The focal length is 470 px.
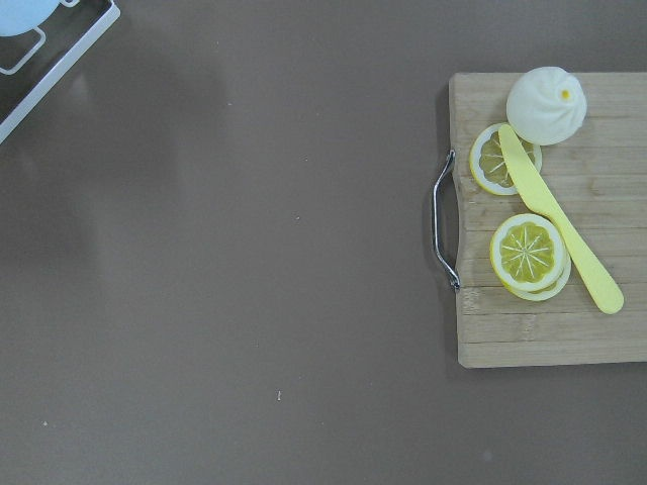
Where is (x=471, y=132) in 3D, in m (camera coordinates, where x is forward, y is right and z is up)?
(0.382, 0.120, 0.091)

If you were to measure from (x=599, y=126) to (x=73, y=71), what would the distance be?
437mm

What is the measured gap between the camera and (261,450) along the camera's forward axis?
1.250 feet

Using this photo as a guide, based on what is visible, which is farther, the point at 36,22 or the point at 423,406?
the point at 423,406

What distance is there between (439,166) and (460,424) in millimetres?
215

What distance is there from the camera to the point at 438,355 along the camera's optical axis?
0.389 metres

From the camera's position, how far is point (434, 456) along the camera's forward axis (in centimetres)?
38.5

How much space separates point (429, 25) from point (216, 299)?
0.291 m

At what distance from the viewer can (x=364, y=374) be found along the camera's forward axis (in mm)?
386

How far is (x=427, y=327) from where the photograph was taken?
38.9 centimetres

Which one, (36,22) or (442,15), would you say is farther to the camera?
(442,15)

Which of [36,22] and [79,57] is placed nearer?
[36,22]

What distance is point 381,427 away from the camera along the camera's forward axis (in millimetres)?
385

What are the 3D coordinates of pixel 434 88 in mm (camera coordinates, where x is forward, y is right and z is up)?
(397, 93, 133)

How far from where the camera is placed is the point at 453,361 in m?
0.389

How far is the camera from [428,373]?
0.388 metres

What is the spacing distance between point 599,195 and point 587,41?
0.136 metres

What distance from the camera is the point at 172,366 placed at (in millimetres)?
381

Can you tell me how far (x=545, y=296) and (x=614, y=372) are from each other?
97 millimetres

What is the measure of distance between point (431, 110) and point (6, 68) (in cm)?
34.9

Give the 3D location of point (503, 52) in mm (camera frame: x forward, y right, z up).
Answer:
(400, 153, 165)
